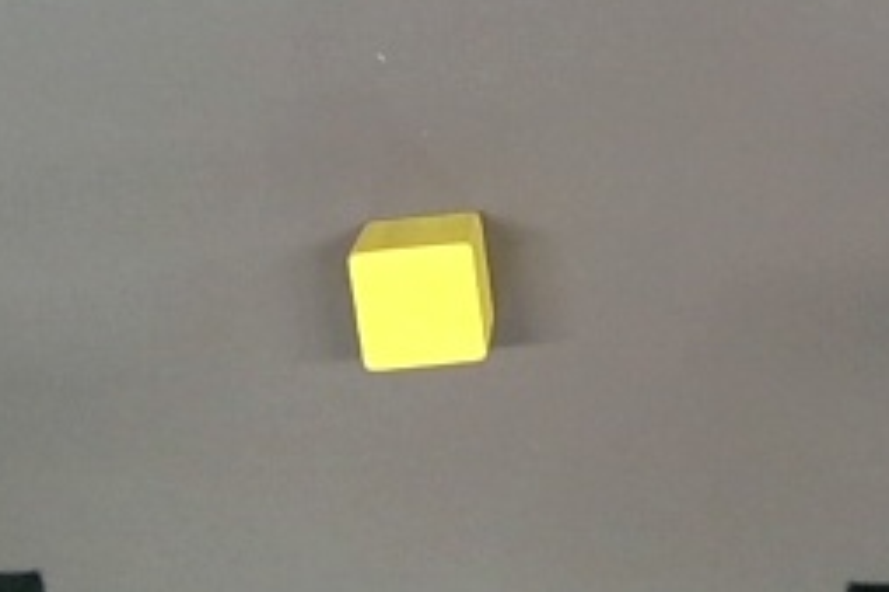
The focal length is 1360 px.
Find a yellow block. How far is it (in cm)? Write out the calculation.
Pixel: (418, 267)
Edge pixels: (356, 298), (488, 285)
Size in the image = √((488 − 356)² + (298 − 285)²) = 133 px
True size ≈ 5.2 cm
Depth = focal length × true size ÷ size in the image = 1360 × 5.2 ÷ 133 = 53.2 cm
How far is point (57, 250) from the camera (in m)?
0.58
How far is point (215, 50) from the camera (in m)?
0.56
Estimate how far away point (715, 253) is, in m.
0.58
